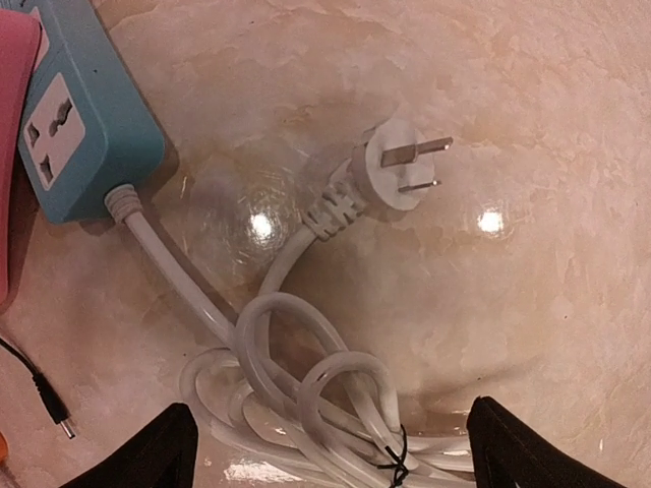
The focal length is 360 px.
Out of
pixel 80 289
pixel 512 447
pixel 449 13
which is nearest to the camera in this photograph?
pixel 512 447

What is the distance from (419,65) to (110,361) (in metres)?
0.202

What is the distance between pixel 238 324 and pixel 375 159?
0.074 m

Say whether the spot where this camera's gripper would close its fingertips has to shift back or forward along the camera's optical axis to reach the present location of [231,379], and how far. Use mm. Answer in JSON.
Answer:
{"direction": "forward", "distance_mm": 48}

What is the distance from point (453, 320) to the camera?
6.06 inches

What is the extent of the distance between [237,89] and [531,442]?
16.6 cm

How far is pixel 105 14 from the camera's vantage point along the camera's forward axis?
5.55 inches

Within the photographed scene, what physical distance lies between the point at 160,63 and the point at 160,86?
0.044 ft

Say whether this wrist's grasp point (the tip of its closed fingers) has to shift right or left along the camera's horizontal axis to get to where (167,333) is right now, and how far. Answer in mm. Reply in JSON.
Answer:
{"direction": "left", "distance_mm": 69}

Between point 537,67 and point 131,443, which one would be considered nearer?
point 131,443

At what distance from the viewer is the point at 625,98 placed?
0.177 meters

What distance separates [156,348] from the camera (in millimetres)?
139

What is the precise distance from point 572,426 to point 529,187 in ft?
0.474

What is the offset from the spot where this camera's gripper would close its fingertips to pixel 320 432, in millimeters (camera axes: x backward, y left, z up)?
(-14, 3, -12)

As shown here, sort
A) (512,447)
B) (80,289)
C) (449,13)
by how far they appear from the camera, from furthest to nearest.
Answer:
(449,13) > (80,289) > (512,447)

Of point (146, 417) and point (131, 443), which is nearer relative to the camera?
point (131, 443)

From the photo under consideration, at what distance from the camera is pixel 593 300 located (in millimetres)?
164

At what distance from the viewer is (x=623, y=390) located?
0.545ft

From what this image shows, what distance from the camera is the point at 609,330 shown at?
0.165m

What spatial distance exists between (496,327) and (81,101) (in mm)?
197

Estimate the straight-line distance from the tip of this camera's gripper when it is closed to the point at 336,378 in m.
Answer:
0.046

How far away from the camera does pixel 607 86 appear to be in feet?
0.573

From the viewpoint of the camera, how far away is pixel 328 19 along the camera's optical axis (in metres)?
0.154

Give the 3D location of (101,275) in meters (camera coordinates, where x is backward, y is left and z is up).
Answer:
(-0.137, 0.100, -0.013)

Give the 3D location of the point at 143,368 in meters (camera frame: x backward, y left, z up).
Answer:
(-0.138, 0.080, -0.054)

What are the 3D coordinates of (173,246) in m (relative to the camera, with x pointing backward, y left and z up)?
(-0.142, 0.064, -0.001)

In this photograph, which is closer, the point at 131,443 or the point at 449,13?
the point at 131,443
